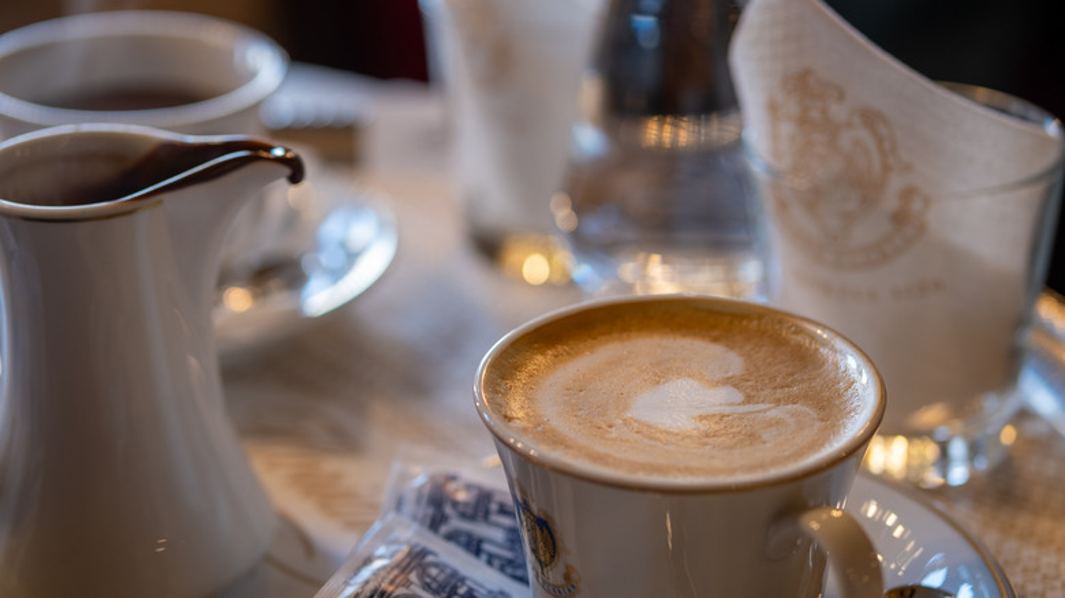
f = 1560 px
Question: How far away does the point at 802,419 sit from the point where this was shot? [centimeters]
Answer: 29.3 cm

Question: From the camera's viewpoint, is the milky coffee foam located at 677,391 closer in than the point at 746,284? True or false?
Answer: true

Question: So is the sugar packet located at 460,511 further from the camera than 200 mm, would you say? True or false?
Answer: true

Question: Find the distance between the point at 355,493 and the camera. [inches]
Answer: 14.4 in

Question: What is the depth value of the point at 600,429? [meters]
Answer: 0.294 m

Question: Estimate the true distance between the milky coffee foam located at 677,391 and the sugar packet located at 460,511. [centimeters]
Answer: 6.1 cm

